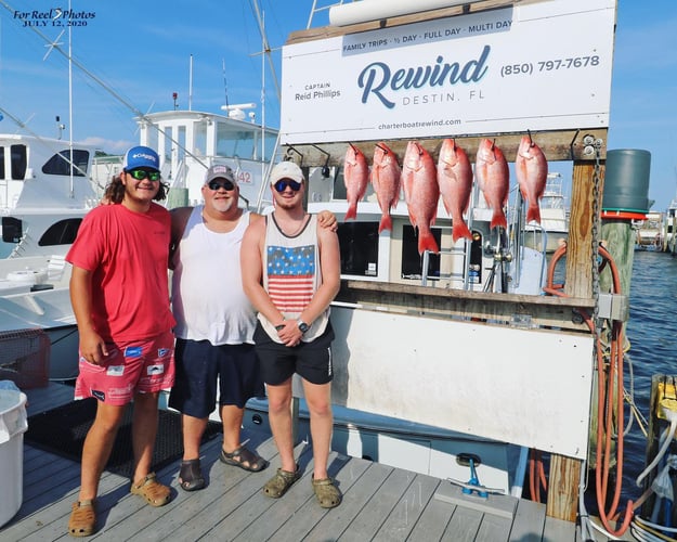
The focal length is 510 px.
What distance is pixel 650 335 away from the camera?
13.9 meters

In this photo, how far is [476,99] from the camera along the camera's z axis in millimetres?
2764

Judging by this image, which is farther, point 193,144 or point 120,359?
point 193,144

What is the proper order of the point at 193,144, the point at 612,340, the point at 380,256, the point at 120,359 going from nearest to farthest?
the point at 120,359, the point at 612,340, the point at 380,256, the point at 193,144

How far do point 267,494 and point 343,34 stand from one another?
267 cm

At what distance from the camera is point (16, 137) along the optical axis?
35.6 feet

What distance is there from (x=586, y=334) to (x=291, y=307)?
146cm

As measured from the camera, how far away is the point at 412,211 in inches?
109

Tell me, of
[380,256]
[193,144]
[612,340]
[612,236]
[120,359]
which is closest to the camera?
[120,359]

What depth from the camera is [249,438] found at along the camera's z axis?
3424 mm

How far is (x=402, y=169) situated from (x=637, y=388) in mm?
8526

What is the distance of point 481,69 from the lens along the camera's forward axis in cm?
273

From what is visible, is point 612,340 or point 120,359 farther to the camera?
point 612,340

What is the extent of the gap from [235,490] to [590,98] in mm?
2701

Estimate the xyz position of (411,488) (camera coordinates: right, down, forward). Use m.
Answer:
(0.40, 1.21, 2.84)

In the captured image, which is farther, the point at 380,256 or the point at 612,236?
the point at 380,256

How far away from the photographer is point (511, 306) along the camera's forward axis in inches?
106

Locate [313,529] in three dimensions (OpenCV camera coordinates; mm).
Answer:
(-118, 1224, 2424)

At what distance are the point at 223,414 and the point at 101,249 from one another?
1182mm

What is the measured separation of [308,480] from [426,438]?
2.02m

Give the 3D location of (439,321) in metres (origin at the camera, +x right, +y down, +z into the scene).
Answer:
(0.54, 0.27, 2.72)

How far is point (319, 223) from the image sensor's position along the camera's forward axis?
101 inches

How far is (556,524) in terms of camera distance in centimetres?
253
